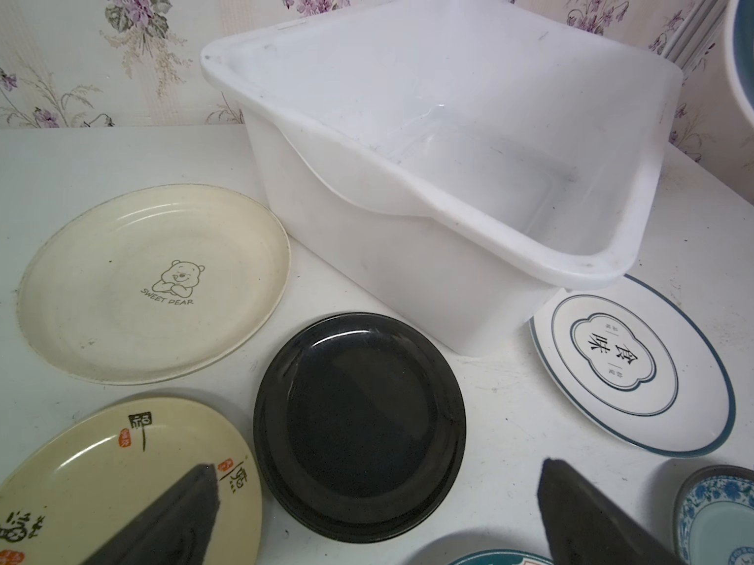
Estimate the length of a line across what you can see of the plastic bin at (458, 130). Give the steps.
Real size ≈ 28.3 cm
Opposite edges: (213, 84), (642, 232)
Size in the image = √((642 - 213)² + (232 - 84)²) = 454 px
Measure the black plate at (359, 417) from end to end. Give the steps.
Real size ≈ 14.7 cm
Opposite edges: (254, 427), (465, 427)
Size in the image = 465 - 254 = 211 px
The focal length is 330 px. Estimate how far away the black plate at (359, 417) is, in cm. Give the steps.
Depth = focal length · real size / size in the image = 330 · 14.7 / 211 = 23.0 cm
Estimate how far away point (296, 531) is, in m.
0.207
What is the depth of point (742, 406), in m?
0.304
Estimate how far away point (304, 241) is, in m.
0.324
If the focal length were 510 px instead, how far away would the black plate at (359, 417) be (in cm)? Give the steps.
Depth = focal length · real size / size in the image = 510 · 14.7 / 211 = 35.5 cm
